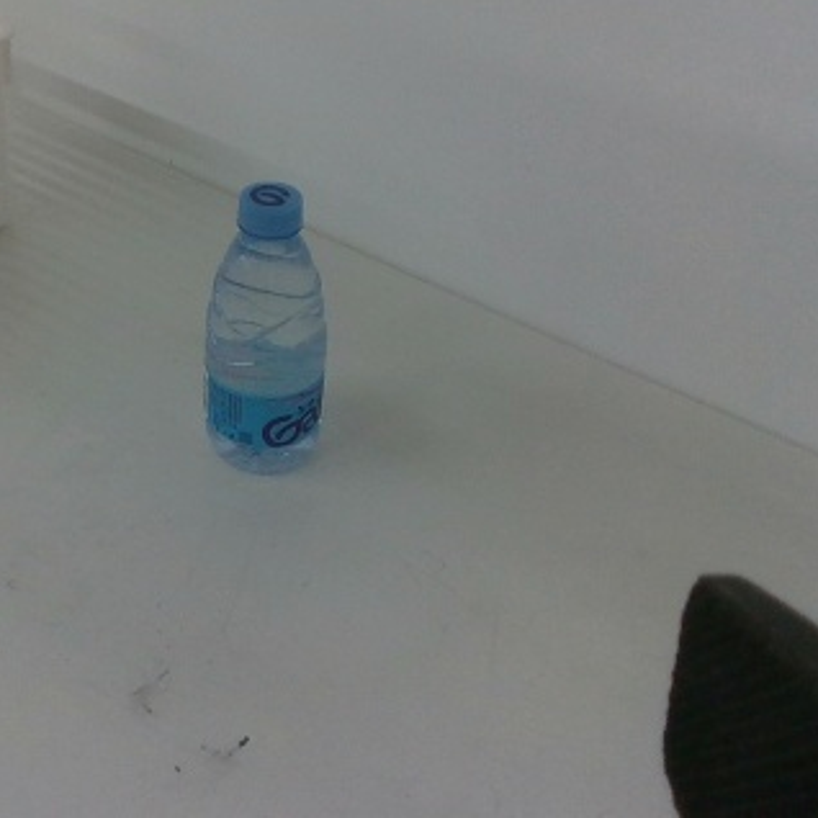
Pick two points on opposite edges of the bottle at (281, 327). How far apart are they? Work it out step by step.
Actual span ≈ 6.1 cm
Edge pixels: (207, 327), (325, 327)
Apparent span = 325 - 207 = 118 px
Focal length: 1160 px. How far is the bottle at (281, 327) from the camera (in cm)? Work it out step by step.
Distance = focal length * actual span / apparent span = 1160 * 6.1 / 118 = 60.0 cm
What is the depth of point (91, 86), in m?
0.93
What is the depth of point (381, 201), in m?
0.80
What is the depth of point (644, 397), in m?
0.72
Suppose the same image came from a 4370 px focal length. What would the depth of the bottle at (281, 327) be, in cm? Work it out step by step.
Distance = focal length * actual span / apparent span = 4370 * 6.1 / 118 = 225.9 cm
